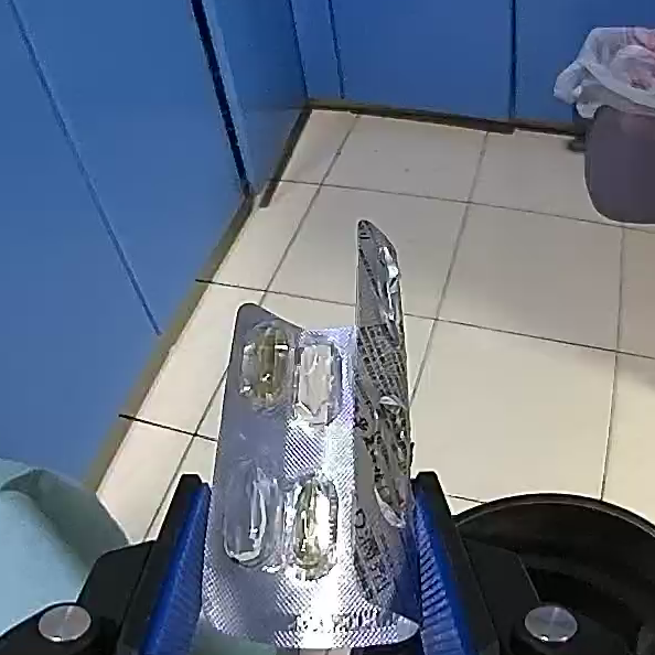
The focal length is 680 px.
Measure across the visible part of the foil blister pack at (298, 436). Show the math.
Physical span ≈ 3.8 cm
Opposite edges: (220, 440), (409, 432)
Apparent span = sqrt((409 - 220)^2 + (440 - 432)^2) = 189 px
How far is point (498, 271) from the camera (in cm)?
114.0
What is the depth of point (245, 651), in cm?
36.7
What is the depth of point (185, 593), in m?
0.093
